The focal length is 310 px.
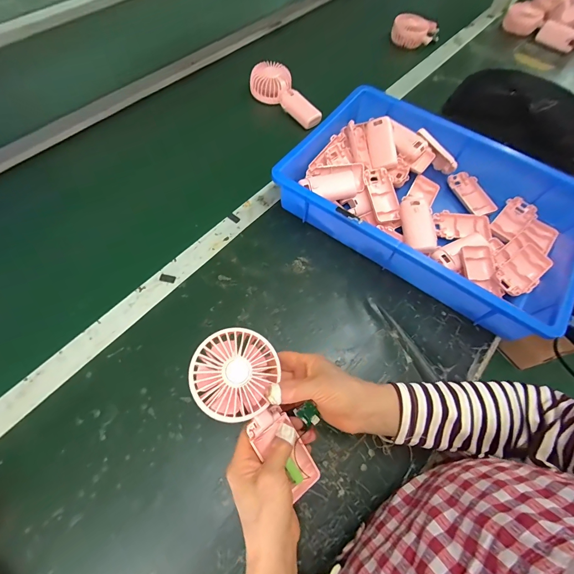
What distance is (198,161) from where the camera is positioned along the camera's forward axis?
0.61 metres

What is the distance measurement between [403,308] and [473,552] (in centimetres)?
29.5

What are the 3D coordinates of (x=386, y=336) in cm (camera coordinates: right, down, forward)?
(14.2, 7.1, 44.2)

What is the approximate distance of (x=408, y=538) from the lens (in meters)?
0.25

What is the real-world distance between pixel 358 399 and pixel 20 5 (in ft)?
4.05

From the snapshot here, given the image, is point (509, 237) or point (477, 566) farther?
point (509, 237)

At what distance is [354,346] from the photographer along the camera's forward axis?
0.43 meters

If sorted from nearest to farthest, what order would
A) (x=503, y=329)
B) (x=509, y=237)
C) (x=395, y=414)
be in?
1. (x=395, y=414)
2. (x=503, y=329)
3. (x=509, y=237)

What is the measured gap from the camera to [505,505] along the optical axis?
22.1 centimetres

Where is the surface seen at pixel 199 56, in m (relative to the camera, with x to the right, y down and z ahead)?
(-0.197, -0.517, 0.697)

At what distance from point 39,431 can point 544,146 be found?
1.03m

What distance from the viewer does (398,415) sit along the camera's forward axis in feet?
1.02

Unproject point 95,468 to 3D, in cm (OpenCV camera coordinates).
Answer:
(-21.5, 20.3, 34.8)

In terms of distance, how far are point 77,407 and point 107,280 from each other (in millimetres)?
277

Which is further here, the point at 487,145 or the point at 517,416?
the point at 487,145

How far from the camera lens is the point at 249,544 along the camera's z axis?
26.2 cm

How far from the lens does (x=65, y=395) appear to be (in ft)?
1.26

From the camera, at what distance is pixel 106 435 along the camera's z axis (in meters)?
0.36

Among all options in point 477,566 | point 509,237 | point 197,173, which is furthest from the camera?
point 197,173

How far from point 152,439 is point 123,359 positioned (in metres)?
0.11

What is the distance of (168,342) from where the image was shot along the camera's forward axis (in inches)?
16.42

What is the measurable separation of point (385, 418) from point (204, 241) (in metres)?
0.36

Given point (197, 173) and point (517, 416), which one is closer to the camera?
point (517, 416)
